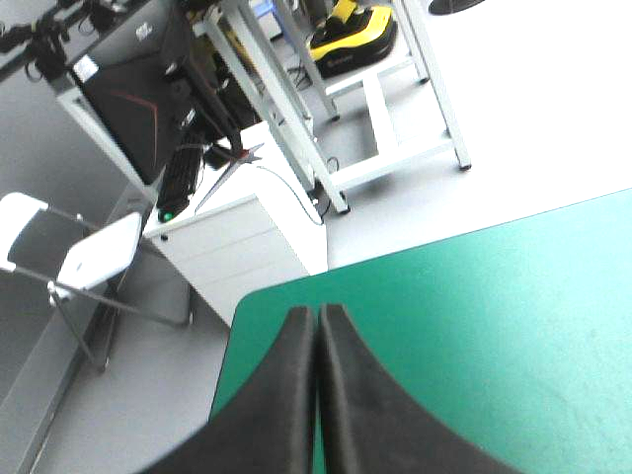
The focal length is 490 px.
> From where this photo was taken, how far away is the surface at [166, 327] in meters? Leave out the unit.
2.13
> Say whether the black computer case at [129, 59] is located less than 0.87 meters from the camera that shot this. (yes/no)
No
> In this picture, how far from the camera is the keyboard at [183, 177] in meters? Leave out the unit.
1.60
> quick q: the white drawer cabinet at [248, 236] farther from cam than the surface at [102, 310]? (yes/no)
No
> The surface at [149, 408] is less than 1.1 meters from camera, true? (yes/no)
No
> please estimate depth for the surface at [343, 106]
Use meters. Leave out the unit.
2.90
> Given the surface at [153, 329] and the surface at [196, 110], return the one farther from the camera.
surface at [153, 329]
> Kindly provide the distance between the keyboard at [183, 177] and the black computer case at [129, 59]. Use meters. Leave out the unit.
0.40
